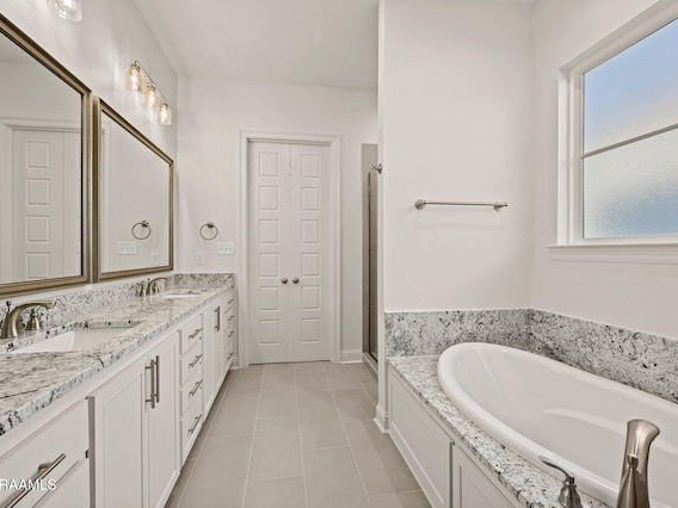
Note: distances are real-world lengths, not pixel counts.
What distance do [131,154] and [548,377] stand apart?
2.86 meters

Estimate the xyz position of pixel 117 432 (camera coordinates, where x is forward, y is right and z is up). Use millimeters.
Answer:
(985, -705, -567)

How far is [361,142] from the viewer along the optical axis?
3.29 m

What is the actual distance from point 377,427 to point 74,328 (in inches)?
69.6

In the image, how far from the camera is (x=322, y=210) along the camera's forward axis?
330 centimetres

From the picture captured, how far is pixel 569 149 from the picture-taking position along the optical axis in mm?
1948

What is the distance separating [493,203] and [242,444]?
2.17 m

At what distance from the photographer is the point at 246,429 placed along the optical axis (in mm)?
2017

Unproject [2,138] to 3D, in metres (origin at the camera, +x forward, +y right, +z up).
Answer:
(1.13, -1.24, 0.42)

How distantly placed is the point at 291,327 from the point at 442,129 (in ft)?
7.55

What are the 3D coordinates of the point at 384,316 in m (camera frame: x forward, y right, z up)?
(1.98, 0.28, -0.39)

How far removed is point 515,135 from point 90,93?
8.31 feet

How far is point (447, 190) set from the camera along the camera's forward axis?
2.06 metres

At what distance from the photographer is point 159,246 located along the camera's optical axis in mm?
2585

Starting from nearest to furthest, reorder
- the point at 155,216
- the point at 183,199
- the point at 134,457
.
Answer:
the point at 134,457 < the point at 155,216 < the point at 183,199

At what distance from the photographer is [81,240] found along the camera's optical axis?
1571mm

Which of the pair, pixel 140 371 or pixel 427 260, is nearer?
pixel 140 371

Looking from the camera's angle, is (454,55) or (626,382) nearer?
(626,382)

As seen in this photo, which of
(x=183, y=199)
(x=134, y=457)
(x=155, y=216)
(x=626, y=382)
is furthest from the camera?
(x=183, y=199)

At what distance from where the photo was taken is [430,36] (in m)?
2.03

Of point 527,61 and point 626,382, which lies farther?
point 527,61

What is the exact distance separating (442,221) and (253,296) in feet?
6.64

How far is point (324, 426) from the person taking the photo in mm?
2066
